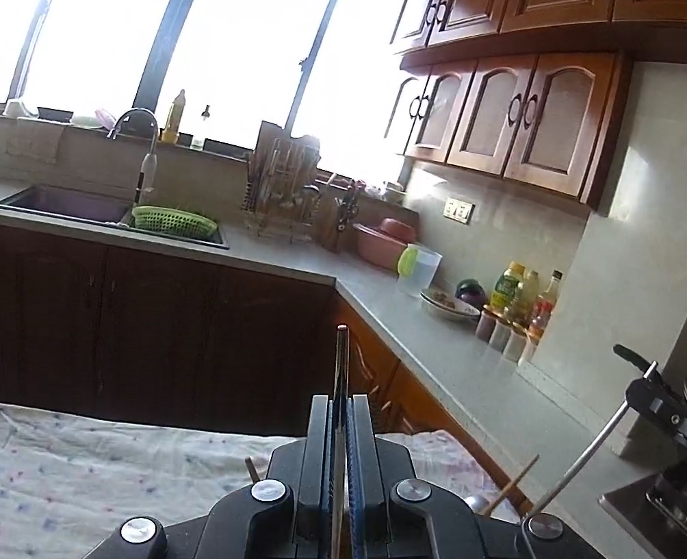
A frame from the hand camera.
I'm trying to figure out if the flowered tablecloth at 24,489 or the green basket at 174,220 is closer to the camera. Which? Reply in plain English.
Of the flowered tablecloth at 24,489 and the green basket at 174,220, the camera is closer to the flowered tablecloth.
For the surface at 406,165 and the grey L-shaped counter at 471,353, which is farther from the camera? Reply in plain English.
Of the surface at 406,165 and the grey L-shaped counter at 471,353, the camera is farther from the surface at 406,165.
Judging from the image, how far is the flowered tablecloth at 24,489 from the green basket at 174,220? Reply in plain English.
The green basket at 174,220 lies at a distance from the flowered tablecloth at 24,489 of about 0.99 m.
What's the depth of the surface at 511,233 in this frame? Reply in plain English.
The surface at 511,233 lies at roughly 1.41 m from the camera.
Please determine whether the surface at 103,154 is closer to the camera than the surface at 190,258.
No.
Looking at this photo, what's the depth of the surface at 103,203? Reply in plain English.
The depth of the surface at 103,203 is 1.35 m.
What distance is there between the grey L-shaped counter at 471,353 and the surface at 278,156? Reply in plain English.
Taking depth into account, the grey L-shaped counter at 471,353 and the surface at 278,156 are 0.96 m apart.
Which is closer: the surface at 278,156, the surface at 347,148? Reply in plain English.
In the comparison between the surface at 278,156 and the surface at 347,148, the closer to the camera is the surface at 278,156.
